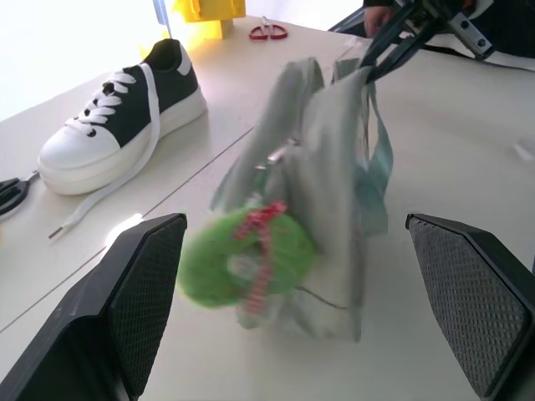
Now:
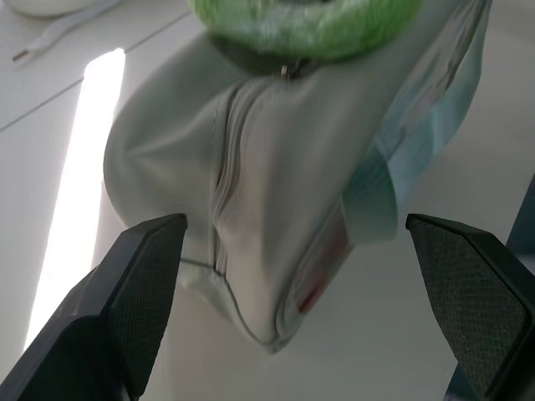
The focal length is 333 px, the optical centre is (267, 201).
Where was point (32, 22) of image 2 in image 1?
[68, 200]
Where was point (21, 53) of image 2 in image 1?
[56, 230]
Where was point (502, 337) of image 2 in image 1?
on the gripper
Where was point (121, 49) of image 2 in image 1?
[139, 214]
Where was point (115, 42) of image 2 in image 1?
[134, 208]
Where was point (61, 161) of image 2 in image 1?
hidden
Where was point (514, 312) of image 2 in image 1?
on the gripper
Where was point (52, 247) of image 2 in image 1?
out of view
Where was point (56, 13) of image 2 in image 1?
[87, 191]
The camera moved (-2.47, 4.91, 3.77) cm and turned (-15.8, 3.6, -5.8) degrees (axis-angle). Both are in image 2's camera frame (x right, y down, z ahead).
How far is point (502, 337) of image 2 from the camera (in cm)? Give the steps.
In image 1: it moves with the camera, so can't triangulate
Depth ≈ 6.4 cm
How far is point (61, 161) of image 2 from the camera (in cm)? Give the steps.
In image 1: hidden, so can't triangulate
Depth ≈ 26.5 cm
